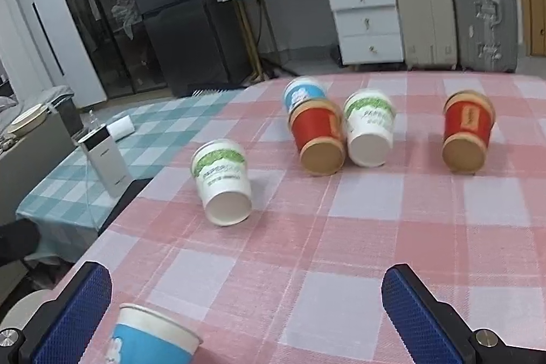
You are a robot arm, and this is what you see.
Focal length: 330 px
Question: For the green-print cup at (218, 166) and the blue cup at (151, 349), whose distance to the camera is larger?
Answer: The green-print cup

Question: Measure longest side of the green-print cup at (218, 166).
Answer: About 10.1 centimeters

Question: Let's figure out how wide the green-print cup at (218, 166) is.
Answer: About 5.8 centimeters

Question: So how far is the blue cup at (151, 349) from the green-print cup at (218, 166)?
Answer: About 21.7 centimeters

